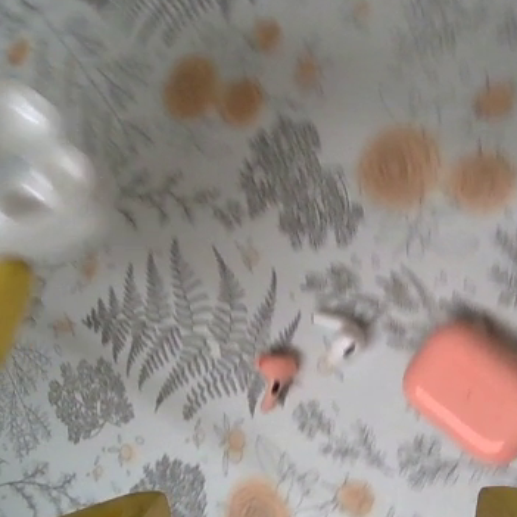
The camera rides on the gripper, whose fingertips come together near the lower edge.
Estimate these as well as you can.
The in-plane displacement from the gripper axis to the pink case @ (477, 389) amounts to 0.067 m to the right and 0.064 m down.
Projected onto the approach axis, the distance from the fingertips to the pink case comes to 0.129 m.
